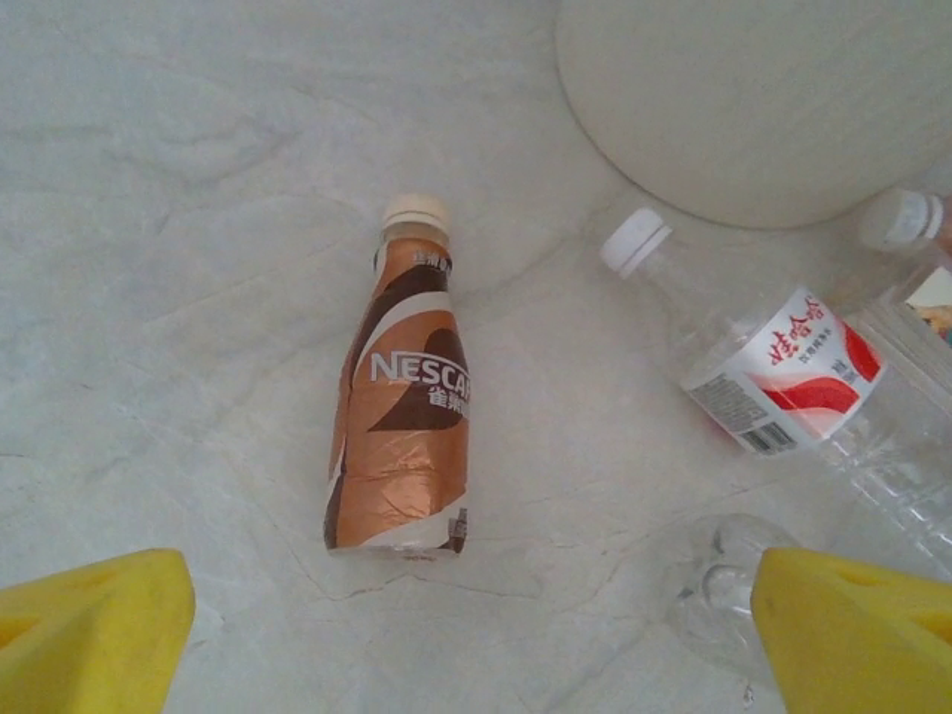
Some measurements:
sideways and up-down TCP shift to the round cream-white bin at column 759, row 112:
right by 11.3 centimeters, then up by 6.0 centimeters
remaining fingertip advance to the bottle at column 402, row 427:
11.7 centimeters
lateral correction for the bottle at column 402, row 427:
left
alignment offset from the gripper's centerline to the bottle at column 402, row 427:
left by 2.5 centimeters, then down by 4.6 centimeters
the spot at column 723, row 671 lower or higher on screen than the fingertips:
lower
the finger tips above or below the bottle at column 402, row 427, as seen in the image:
below
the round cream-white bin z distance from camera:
22.6 centimeters
